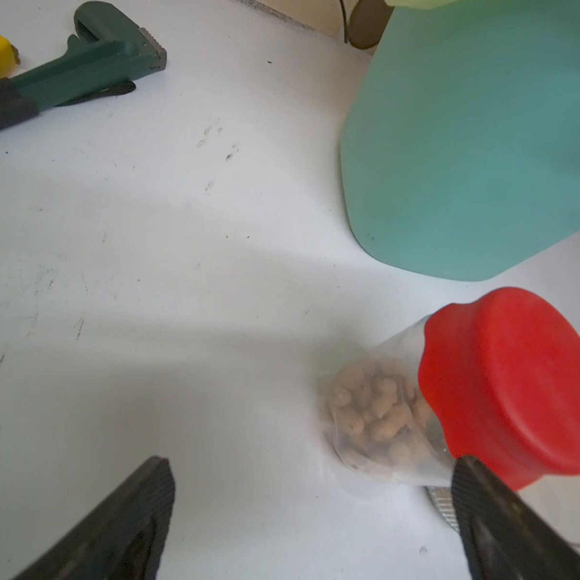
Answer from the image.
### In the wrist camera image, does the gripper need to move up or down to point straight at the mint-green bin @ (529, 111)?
Up.

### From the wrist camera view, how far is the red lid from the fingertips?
About 2.8 inches.

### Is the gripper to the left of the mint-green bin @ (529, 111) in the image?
Yes.

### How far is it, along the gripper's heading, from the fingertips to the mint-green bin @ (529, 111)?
About 4.6 inches.

